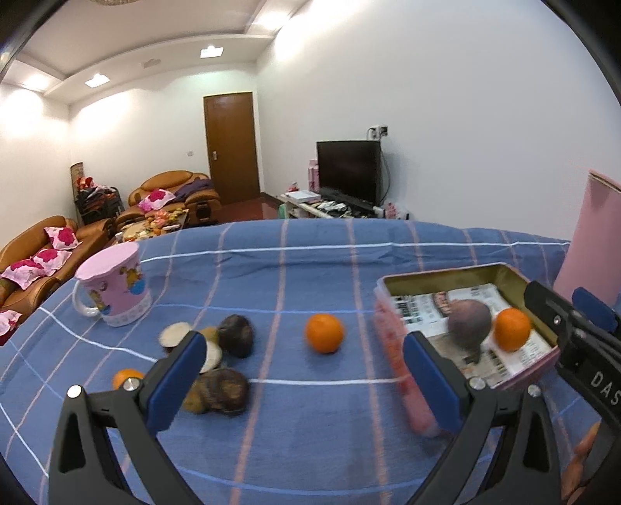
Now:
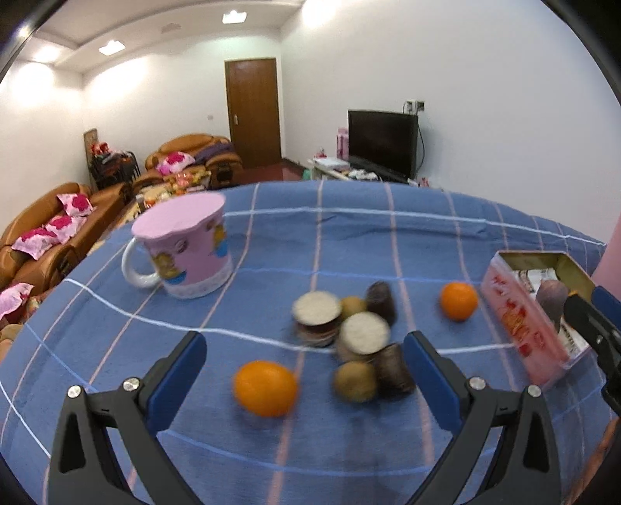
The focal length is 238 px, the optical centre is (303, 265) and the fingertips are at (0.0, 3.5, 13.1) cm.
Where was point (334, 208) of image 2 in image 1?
[232, 249]
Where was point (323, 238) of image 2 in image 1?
[221, 277]
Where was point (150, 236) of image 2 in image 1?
[83, 278]
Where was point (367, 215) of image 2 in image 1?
[259, 253]
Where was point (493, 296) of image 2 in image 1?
[378, 326]
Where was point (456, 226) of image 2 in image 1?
[352, 254]
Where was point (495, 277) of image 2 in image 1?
[379, 306]
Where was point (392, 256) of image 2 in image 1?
[277, 291]
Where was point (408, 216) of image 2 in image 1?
[299, 250]
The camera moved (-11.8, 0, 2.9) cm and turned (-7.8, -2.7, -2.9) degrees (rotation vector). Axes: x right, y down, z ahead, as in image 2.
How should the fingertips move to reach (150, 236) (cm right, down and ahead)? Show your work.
Same point in image 1: (83, 278)
Lens distortion: too large to triangulate
Estimated depth ~ 17.0 cm
Right of the camera ~ -13.0 cm
Down from the camera ~ -2.4 cm
From the fingertips = (right, down, depth) - fingertips = (-13.0, -2.4, 17.0) - (0.0, 3.5, 13.1) = (-13.0, -5.9, 3.9) cm
Is that point where the fingertips would close? no
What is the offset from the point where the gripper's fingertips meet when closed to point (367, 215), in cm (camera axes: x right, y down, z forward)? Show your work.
Same point in image 1: (259, 253)
Lens distortion: small
Without the rotation = (259, 253) rotated by (7.8, 2.7, 2.9) degrees = (271, 218)
Parallax in x = 271 - 367 = -96 px
Pixels from centre = 271 - 303 = -32 px
Depth = (focal length * move right - pixels from centre * move ahead) / parallax = (238 * (-11.8) - (-32) * 2.9) / (-96) = (-2808.4 - (-92.8)) / (-96) = -2715.6 / (-96) = 28.3 cm
Right of the camera ~ 7.9 cm
Down from the camera ~ -6.2 cm
From the fingertips = (right, down, depth) - fingertips = (7.9, -6.2, 28.3) - (0.0, 3.5, 13.1) = (7.9, -9.7, 15.2) cm
Is that point where the fingertips would close? no
